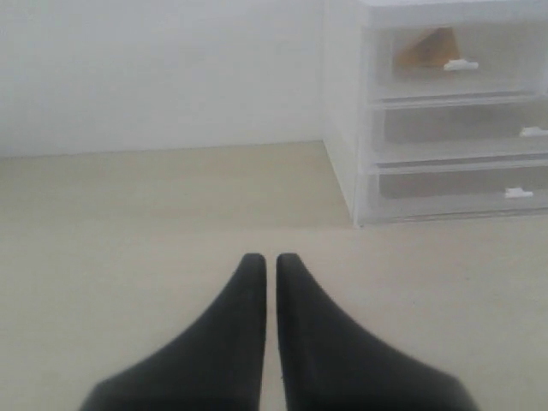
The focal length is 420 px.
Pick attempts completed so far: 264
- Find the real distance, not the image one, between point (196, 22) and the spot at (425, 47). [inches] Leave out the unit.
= 12.9
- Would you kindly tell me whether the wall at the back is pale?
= Yes, the wall at the back is pale.
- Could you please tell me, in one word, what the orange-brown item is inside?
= Drawer
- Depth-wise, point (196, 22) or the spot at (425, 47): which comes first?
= spot at (425, 47)
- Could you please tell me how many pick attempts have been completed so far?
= 264 pick attempts
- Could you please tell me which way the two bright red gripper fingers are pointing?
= The two gripper fingers are actually black, not bright red, and they point up the image.
